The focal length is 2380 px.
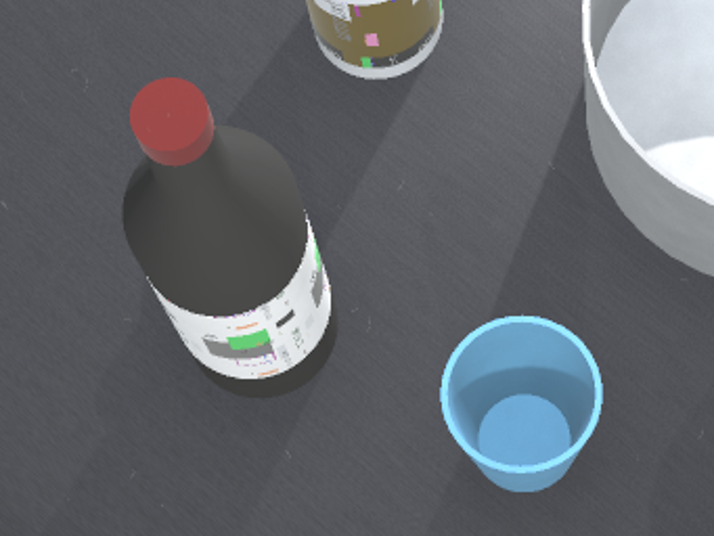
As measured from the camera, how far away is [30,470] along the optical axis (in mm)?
1185

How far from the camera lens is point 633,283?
1187 mm

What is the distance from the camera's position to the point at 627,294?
118.6 cm

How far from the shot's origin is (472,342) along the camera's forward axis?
3.561 ft

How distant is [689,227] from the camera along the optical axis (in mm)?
1126

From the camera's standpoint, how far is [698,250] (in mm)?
1153

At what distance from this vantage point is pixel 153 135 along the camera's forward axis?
2.977ft
